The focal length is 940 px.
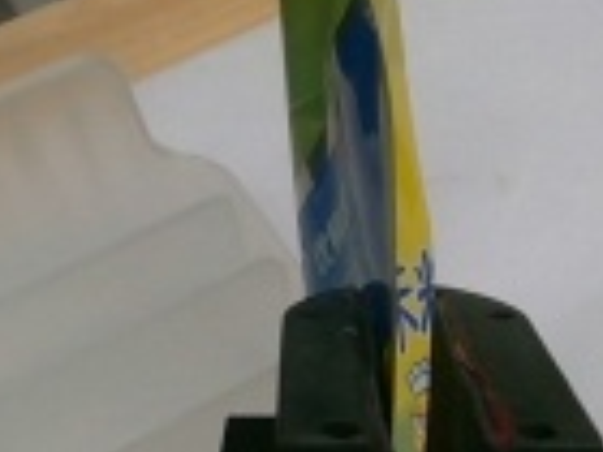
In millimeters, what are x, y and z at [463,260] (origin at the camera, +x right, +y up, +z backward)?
(53, -12, -309)

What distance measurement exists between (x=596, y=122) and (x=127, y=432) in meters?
0.200

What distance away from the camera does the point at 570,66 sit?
1.192 ft

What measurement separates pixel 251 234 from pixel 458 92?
11.2 cm

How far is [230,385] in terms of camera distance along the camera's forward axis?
275 millimetres

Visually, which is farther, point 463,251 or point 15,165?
point 463,251

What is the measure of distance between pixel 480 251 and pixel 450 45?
10.2 centimetres

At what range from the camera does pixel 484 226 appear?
0.317 m

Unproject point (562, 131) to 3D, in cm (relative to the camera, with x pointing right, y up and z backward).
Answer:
(9.4, 3.4, -34.2)

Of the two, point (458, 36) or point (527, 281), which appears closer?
point (527, 281)

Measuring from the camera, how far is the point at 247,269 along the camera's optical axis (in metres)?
0.293

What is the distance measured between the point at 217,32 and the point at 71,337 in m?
0.188

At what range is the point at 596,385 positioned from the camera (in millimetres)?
276

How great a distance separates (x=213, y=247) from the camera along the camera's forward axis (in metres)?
0.287

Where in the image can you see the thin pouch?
(351, 75)

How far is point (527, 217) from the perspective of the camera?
1.044ft

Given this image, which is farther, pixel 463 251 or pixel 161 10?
pixel 161 10

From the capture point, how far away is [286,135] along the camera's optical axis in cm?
34.8
